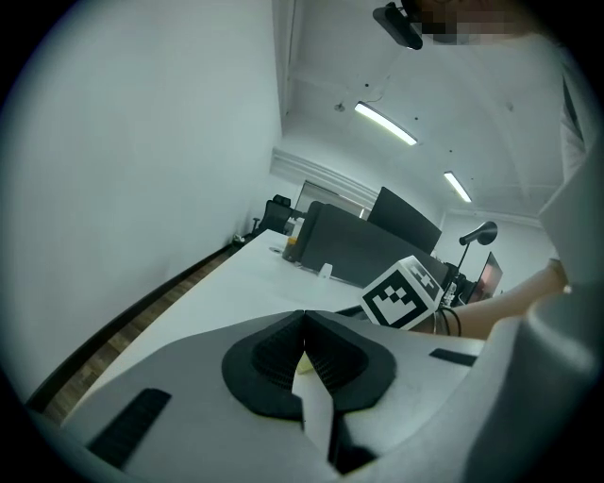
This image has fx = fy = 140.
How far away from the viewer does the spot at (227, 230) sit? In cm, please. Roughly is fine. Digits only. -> 188
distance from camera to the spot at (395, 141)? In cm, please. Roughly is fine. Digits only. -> 248
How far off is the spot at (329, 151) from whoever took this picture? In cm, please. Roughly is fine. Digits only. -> 299
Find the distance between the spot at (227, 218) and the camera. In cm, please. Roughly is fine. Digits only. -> 176
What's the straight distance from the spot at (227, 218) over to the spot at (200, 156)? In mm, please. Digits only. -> 1024
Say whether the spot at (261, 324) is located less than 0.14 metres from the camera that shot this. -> Yes.
